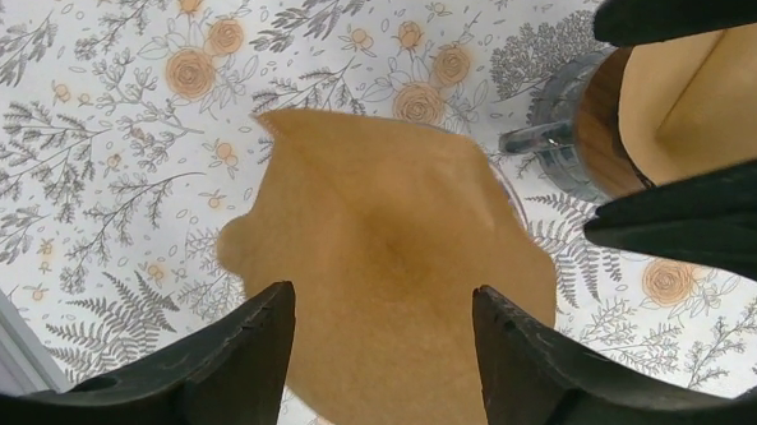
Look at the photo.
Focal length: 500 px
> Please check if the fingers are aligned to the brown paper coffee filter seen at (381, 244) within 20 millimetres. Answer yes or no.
No
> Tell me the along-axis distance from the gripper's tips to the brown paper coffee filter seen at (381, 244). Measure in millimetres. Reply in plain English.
In the gripper's forward direction, the gap from the tips to the brown paper coffee filter seen at (381, 244) measures 45 millimetres.
